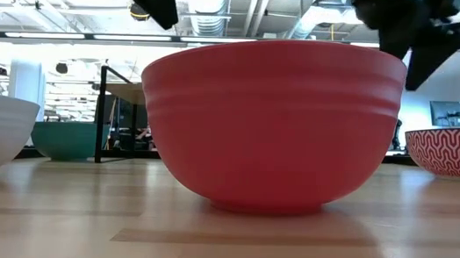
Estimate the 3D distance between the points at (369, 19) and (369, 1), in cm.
3.1
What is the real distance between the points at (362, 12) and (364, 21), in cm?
1.9
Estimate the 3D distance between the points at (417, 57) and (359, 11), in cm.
9.0
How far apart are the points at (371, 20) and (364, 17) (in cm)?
1.2
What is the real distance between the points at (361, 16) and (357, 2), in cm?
2.2
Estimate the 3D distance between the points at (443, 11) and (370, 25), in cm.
9.1
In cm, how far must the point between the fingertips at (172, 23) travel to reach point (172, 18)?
1.6
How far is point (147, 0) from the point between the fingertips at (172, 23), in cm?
4.2
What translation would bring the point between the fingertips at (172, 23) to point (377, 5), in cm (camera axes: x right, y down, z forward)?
22.6, 0.0, -5.7
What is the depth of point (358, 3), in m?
0.369
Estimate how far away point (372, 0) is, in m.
0.357
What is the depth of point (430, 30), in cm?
34.3
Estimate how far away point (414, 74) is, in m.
0.337
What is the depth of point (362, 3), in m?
0.367
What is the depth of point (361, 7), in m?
0.369
